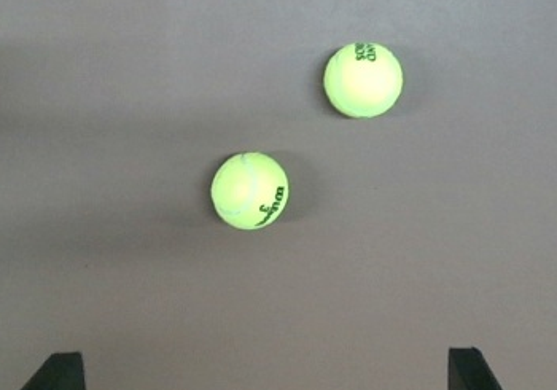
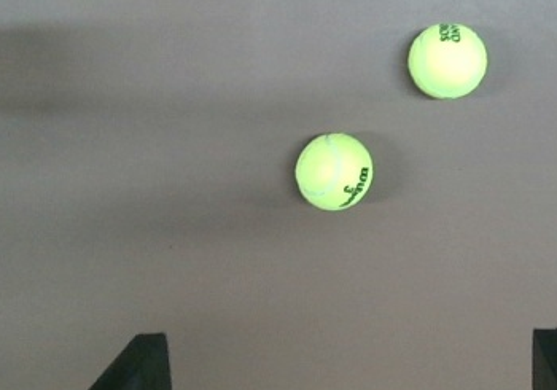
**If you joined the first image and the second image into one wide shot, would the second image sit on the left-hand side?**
yes

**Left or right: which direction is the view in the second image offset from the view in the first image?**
left

